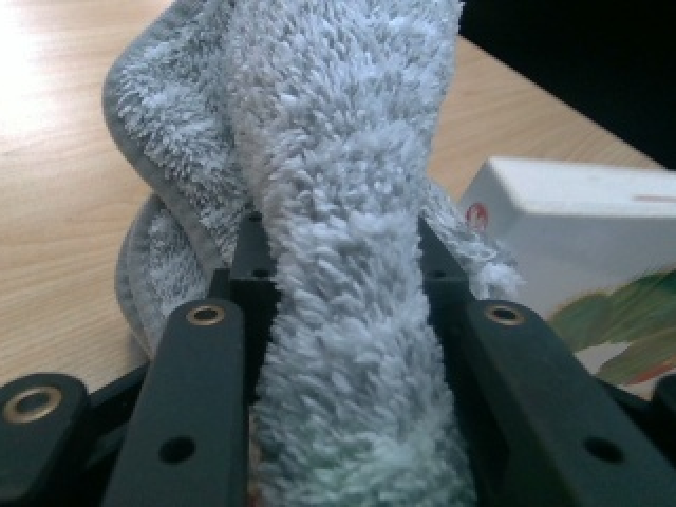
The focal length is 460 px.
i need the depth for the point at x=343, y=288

The point at x=343, y=288 sits about 0.075 m away.

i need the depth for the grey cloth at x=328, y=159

The grey cloth at x=328, y=159 sits about 0.081 m away.

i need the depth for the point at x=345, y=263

The point at x=345, y=263 sits about 0.075 m away.

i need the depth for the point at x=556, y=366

The point at x=556, y=366 sits about 0.064 m away.

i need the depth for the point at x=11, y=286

The point at x=11, y=286 sits about 0.175 m away.

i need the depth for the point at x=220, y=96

The point at x=220, y=96 sits about 0.114 m away.

